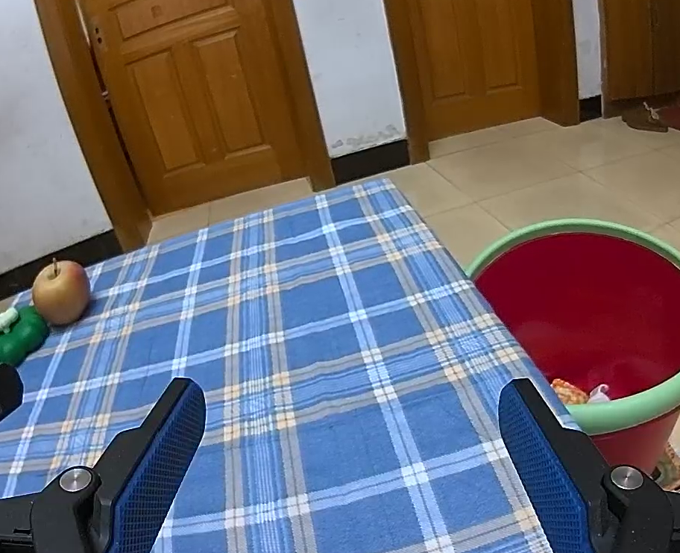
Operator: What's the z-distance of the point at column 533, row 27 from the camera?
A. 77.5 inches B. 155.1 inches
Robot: A.
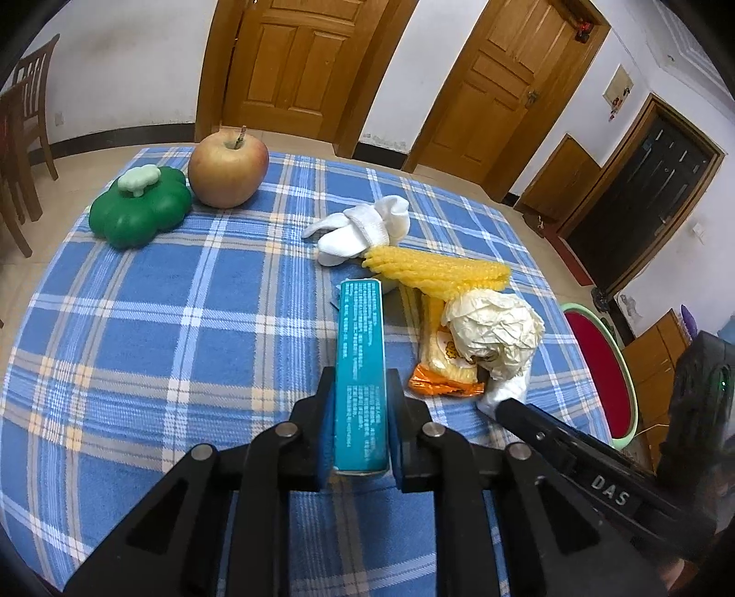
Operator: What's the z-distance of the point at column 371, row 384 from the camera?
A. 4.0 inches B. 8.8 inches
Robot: A.
